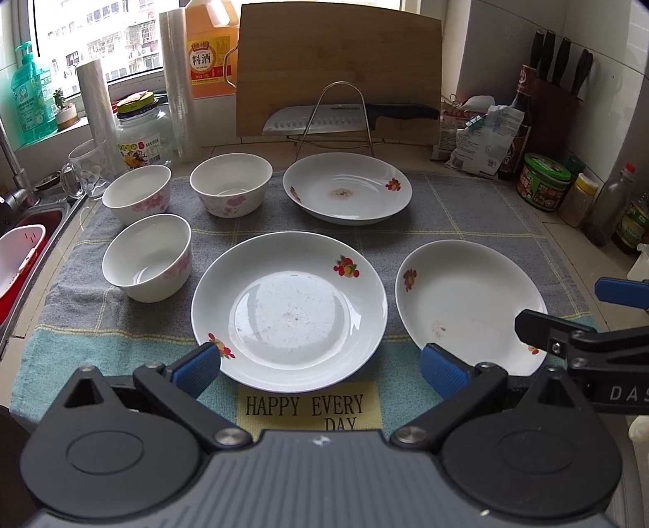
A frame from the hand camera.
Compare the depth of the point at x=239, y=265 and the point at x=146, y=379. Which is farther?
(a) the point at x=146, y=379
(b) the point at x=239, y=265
b
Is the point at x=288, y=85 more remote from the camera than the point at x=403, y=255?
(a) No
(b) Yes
b
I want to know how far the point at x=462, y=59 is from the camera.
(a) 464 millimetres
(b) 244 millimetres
a
